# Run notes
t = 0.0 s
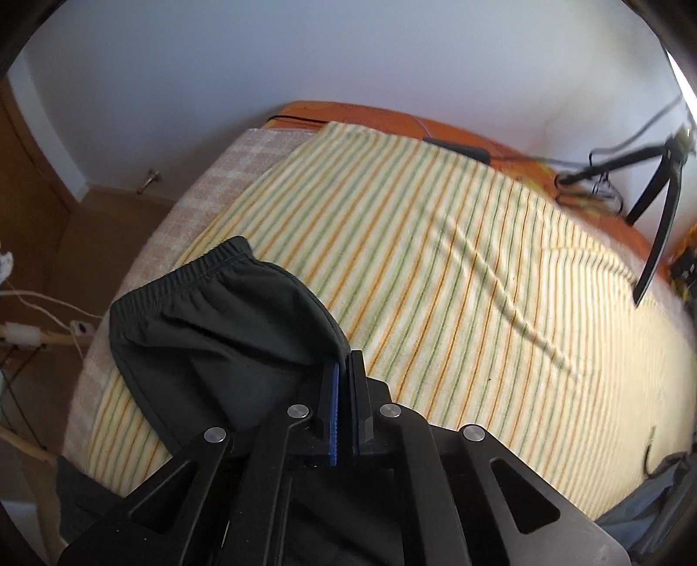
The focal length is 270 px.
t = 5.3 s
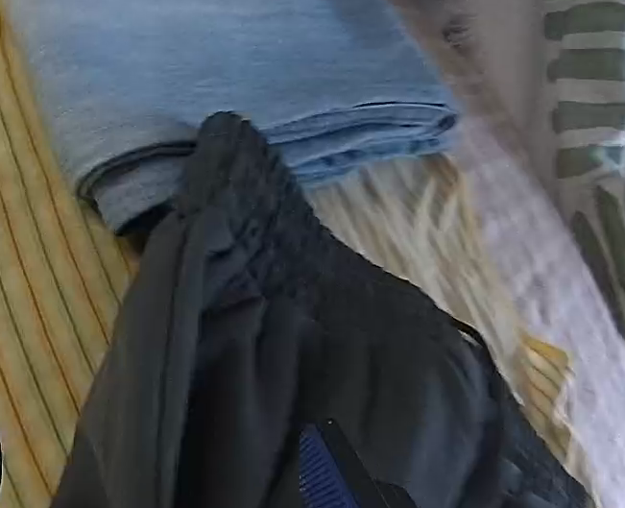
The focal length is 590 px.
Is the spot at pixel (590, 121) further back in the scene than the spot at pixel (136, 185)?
yep
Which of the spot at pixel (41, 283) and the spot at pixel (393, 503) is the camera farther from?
the spot at pixel (41, 283)
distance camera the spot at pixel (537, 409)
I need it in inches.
11.6 inches
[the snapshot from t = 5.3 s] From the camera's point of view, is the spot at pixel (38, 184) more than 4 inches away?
yep
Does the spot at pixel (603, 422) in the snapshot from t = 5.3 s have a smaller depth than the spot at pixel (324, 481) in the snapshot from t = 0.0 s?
nope
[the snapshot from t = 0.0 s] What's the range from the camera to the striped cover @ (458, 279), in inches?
6.4 inches
